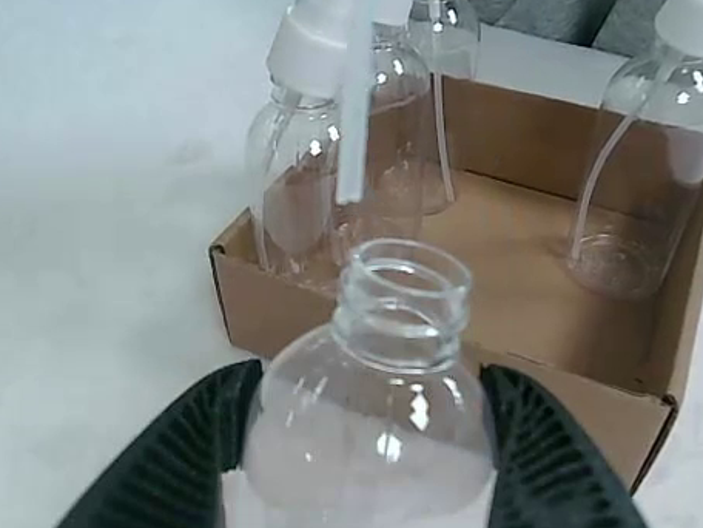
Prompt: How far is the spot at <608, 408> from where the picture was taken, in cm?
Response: 19.0 cm

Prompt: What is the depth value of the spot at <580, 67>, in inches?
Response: 17.1 in

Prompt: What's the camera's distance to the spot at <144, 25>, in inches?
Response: 19.2 in

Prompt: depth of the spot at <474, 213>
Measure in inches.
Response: 12.8 in

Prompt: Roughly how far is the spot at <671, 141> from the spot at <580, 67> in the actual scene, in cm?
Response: 21.7 cm

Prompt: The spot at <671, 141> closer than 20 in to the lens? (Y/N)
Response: Y

